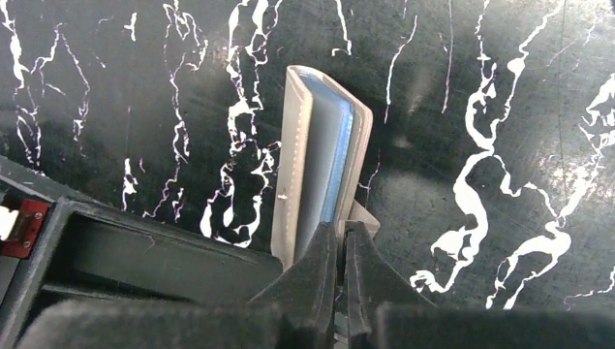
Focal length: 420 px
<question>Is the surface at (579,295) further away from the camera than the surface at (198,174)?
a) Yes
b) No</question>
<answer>b)</answer>
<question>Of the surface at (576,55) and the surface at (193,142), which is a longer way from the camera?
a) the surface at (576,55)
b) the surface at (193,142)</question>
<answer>b)</answer>
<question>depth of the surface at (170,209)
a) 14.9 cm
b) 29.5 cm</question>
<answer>b)</answer>
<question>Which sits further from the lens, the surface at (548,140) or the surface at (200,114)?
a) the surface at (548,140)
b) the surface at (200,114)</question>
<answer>b)</answer>
